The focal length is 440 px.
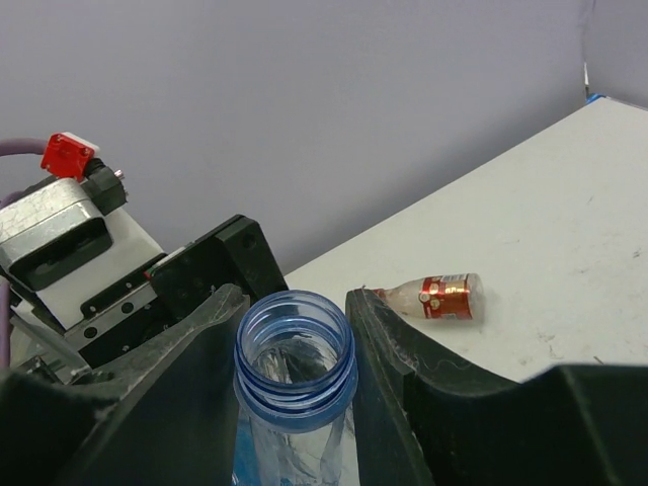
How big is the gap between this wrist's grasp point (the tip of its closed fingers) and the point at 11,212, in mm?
127

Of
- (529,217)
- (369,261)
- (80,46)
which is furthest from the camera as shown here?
(369,261)

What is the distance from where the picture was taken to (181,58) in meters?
0.592

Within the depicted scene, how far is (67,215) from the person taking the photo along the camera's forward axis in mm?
181

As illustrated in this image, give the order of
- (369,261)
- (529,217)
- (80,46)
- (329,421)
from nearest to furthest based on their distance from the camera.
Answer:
(329,421), (80,46), (529,217), (369,261)

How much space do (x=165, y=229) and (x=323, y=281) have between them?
0.273m

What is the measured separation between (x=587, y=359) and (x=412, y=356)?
0.469m

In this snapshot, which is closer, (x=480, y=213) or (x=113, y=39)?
(x=113, y=39)

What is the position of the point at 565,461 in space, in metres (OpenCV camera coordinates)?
(0.018, 0.016, 0.033)

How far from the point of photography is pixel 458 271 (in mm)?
625

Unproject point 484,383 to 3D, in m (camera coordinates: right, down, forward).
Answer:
(0.026, 0.023, 0.072)

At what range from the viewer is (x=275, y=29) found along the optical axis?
2.000 ft

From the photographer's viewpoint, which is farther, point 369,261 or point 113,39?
point 369,261

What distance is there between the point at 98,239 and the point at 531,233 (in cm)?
57.3

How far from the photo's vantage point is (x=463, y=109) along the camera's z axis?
2.493 feet

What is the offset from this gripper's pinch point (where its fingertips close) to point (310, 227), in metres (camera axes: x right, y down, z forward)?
(-0.016, -0.046, 0.641)

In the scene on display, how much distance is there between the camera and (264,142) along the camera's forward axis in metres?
0.688

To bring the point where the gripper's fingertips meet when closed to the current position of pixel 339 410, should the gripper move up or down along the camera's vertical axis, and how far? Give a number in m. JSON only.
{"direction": "down", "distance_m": 0.025}

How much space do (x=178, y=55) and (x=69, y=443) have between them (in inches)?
25.15

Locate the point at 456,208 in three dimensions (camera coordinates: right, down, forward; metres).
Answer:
(0.213, -0.056, 0.721)

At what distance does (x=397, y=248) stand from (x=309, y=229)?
168 millimetres

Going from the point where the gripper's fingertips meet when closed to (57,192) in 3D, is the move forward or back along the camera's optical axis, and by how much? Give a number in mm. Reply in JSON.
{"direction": "forward", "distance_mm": 32}

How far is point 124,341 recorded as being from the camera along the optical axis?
221 mm

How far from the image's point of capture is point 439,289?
1.800 ft

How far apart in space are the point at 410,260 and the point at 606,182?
0.293 meters

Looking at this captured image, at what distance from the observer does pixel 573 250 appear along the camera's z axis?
572 mm

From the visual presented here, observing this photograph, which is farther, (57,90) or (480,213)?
(480,213)
